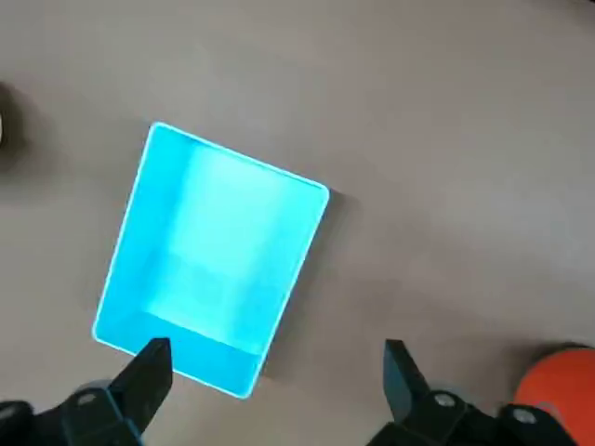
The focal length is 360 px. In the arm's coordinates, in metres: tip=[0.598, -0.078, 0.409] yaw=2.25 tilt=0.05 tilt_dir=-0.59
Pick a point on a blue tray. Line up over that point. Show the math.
Blue tray: pixel (219, 225)
Where the gripper would land: (310, 224)
Gap right in the image ~ -0.143 m
Gap up in the image ~ -0.002 m
Image right, in the arm's axes = (cos(yaw), sin(yaw)) = (cos(2.25), sin(2.25)) = (-0.628, 0.778)
Image up, in the arm's axes = (-sin(yaw), cos(yaw)) = (-0.778, -0.628)
Move = gap right * image right + gap up * image up = -0.143 * (-0.628, 0.778) + (-0.002) * (-0.778, -0.628) = (0.091, -0.110) m
New position = tip + move = (0.598, -0.078) + (0.091, -0.110) = (0.689, -0.188) m
Distance to move = sqrt(0.091**2 + (-0.110)**2) = 0.143 m
Lined up before the move (within 0.02 m)? 0.143 >= 0.02, so no
